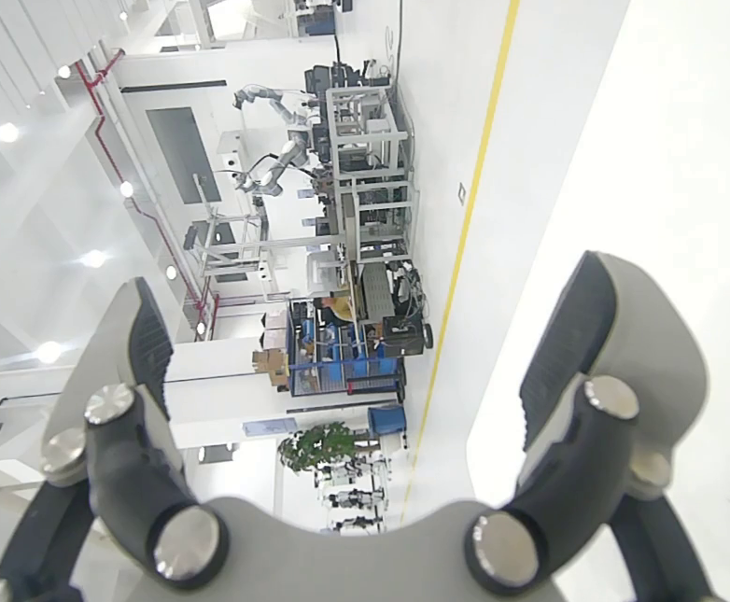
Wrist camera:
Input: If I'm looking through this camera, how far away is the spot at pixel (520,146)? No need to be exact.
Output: Somewhere near 1.9m.
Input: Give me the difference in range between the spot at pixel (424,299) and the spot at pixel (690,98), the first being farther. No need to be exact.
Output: The spot at pixel (424,299) sits 4.0m further back.
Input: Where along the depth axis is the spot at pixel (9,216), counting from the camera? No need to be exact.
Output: About 4.1m.
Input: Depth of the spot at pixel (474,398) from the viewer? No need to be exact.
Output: The camera is 3.0m from the spot at pixel (474,398).
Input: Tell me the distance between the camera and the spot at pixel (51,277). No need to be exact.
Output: Maybe 5.2m.
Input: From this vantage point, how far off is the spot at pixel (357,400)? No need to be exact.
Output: 6.0m.
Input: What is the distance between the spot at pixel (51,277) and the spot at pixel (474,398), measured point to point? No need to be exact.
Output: ~5.4m
